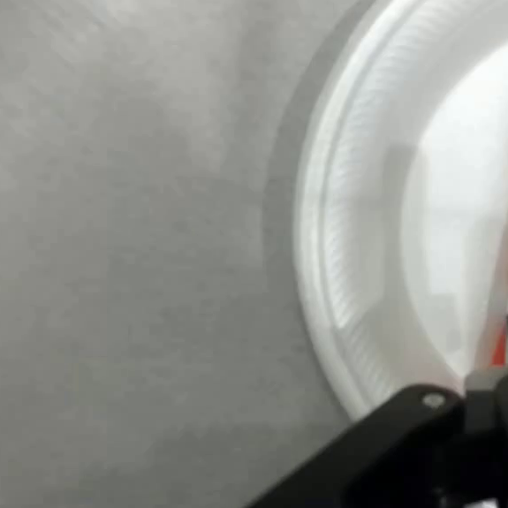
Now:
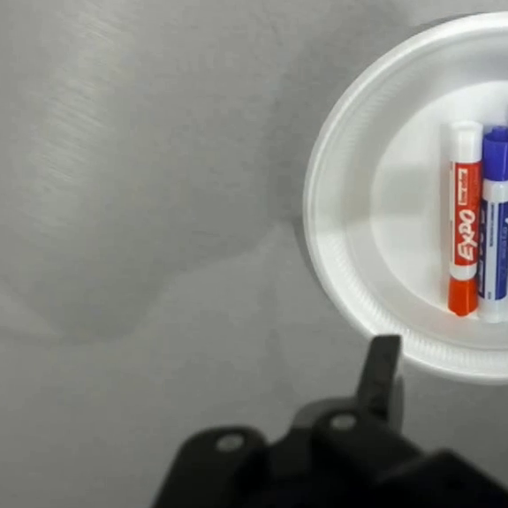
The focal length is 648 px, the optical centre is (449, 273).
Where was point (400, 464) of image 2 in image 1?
on the gripper
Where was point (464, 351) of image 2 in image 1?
hidden
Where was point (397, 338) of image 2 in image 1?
moved
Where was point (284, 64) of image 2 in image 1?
out of view
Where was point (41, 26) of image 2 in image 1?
out of view
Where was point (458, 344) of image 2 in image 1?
hidden
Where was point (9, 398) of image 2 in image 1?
out of view
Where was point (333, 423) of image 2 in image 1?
on the gripper
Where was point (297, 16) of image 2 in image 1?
out of view
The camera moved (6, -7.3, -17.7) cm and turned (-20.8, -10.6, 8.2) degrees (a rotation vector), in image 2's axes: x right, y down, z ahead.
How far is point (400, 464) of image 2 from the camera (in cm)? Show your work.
Same point in image 1: it moves with the camera, so can't triangulate
Depth by eye ≈ 9.9 cm
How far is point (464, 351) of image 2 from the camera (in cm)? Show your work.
Same point in image 1: hidden, so can't triangulate
Depth by eye ≈ 42.5 cm
